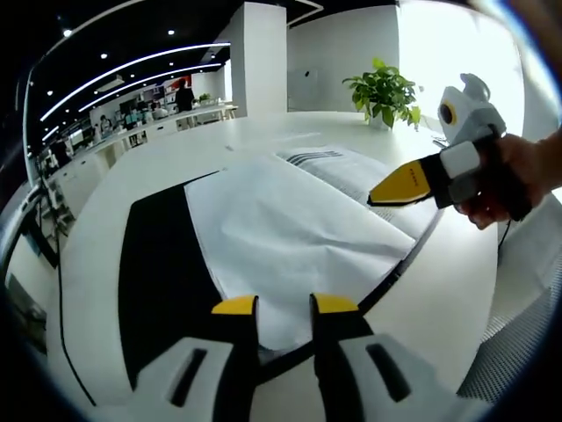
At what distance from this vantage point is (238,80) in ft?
7.593

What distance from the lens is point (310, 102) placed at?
294.8cm

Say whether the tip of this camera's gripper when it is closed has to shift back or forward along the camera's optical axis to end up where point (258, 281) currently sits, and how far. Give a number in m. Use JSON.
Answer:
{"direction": "forward", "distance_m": 0.029}

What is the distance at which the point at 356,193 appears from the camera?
0.779ft

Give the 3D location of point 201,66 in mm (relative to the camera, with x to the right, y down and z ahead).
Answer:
(-2845, -5027, 4506)

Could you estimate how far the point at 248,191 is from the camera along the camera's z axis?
26.1 cm

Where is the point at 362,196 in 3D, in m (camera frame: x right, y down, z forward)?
(0.106, -0.019, 0.233)

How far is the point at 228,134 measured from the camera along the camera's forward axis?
59.0 cm

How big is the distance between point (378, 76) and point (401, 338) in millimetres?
938

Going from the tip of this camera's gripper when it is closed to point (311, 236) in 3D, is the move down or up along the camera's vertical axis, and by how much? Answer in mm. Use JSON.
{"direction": "up", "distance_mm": 33}

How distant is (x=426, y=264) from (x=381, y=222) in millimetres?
73

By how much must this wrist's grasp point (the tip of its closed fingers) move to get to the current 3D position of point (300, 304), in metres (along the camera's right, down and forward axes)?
(0.010, 0.012, 0.011)

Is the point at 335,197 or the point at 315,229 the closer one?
the point at 315,229

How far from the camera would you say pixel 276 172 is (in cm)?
29.6

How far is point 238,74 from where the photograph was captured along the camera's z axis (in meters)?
2.238

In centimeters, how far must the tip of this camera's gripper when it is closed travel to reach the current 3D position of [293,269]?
3.9

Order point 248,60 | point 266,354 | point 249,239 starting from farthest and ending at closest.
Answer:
point 248,60 → point 249,239 → point 266,354

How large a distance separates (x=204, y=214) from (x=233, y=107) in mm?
2470

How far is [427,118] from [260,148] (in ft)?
7.612

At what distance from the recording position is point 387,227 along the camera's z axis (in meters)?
0.183

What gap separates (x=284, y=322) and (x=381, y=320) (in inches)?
3.03

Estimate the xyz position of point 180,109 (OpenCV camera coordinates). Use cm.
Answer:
(-238.6, -235.2, 334.3)

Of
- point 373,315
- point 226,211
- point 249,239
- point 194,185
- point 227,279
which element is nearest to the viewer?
point 373,315

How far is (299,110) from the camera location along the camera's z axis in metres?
3.250

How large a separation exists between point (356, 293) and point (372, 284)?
18 mm

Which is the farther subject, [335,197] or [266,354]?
[335,197]

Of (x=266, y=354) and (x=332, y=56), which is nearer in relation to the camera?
(x=266, y=354)
